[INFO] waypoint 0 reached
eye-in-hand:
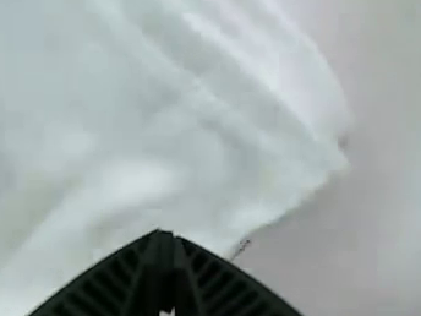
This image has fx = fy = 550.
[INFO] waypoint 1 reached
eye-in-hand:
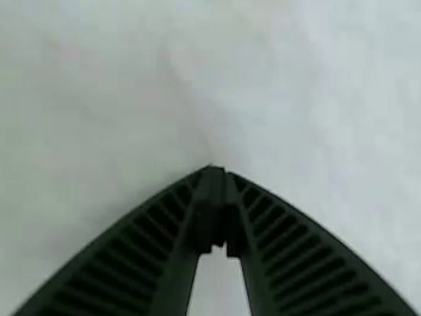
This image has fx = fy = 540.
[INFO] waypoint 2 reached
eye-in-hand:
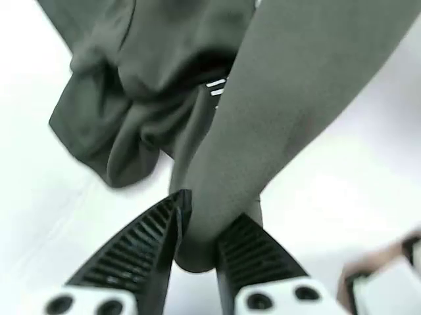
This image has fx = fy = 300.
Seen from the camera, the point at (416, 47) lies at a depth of 0.188 m.
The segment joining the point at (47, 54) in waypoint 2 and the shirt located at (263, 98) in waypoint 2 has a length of 0.192 m.
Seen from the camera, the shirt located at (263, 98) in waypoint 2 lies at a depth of 0.103 m.
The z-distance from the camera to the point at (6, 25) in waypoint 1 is 0.128 m.
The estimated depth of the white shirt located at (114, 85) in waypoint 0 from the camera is 0.161 m.
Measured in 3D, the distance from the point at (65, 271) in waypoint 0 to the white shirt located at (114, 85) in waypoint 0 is 0.071 m.
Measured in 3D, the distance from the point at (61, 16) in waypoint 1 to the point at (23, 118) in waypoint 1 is 0.027 m.
